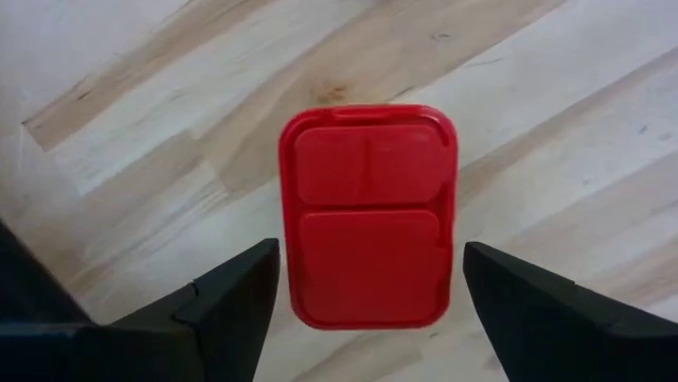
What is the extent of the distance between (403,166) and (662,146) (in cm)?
17.7

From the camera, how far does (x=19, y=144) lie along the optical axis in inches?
6.88

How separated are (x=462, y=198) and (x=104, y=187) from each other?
19.5 centimetres

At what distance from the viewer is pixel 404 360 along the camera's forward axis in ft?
0.746

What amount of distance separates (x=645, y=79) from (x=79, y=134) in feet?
0.940

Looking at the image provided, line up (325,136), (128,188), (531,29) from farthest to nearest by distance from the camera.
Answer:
(128,188)
(531,29)
(325,136)

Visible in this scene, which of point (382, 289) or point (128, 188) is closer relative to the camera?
point (382, 289)

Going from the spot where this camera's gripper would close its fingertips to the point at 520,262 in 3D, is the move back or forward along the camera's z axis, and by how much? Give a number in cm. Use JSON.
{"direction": "back", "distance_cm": 2.2}

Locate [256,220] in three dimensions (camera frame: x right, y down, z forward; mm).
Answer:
(-48, 14, 191)

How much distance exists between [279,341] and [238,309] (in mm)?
162

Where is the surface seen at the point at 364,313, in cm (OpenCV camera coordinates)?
(0.7, 3.6, 10.5)

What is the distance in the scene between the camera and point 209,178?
183 millimetres

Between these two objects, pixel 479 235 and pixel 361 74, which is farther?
pixel 479 235

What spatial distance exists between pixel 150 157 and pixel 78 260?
0.261 ft

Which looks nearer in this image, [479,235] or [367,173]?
[367,173]

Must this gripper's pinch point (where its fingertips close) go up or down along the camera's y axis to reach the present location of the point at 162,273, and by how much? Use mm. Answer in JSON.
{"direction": "down", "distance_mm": 27}

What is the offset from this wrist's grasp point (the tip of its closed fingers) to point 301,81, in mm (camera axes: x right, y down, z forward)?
(-30, -74, 57)

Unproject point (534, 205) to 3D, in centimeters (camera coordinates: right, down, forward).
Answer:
(10.8, 0.6, 19.1)

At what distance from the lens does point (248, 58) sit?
0.163m

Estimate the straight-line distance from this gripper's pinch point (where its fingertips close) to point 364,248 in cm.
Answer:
1.1

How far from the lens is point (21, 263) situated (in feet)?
0.591

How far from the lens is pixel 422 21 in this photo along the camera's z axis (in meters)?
0.159

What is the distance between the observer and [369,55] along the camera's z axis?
0.537 feet

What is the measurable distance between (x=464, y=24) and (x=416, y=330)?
0.177 meters

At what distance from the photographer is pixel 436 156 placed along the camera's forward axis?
9.4 centimetres

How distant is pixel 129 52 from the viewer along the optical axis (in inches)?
6.35

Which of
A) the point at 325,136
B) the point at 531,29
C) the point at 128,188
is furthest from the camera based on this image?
the point at 128,188
